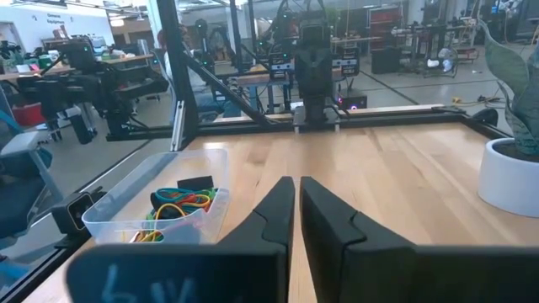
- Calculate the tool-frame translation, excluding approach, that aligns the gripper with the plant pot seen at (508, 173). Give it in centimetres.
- Right by 29.7 centimetres; down by 9.4 centimetres
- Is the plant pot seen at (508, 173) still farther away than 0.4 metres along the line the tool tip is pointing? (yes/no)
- No
